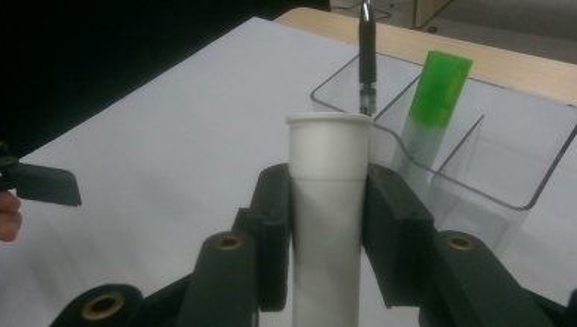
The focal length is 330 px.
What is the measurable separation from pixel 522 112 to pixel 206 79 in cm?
36.4

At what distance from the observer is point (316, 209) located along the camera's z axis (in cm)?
7.6

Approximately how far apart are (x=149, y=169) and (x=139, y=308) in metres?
0.301

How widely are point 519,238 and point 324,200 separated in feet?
0.687

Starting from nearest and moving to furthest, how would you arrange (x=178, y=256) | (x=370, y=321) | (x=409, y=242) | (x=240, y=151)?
(x=409, y=242), (x=370, y=321), (x=178, y=256), (x=240, y=151)

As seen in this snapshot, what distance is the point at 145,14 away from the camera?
726mm

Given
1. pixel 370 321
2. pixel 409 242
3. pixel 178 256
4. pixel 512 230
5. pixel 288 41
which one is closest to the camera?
pixel 409 242

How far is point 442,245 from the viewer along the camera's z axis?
6.3 cm

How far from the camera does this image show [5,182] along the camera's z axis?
0.675 feet

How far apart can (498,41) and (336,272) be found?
1.838m

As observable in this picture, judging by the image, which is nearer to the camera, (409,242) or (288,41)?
(409,242)

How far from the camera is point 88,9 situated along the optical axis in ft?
2.084

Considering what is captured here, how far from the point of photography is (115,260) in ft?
0.885

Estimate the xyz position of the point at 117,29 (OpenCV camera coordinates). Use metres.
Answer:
(-0.358, -0.280, 0.686)

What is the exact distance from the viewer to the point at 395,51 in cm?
43.3

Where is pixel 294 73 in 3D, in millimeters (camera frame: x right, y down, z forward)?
(8, -111, 405)

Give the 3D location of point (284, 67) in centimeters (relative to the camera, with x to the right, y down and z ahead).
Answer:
(-0.5, -12.3, 41.9)

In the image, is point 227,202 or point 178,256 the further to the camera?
point 227,202

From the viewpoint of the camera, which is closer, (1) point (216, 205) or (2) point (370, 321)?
(2) point (370, 321)

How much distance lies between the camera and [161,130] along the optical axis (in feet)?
1.240

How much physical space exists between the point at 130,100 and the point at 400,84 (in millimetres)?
360

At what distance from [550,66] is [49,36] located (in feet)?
2.546

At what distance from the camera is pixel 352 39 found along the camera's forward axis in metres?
0.474
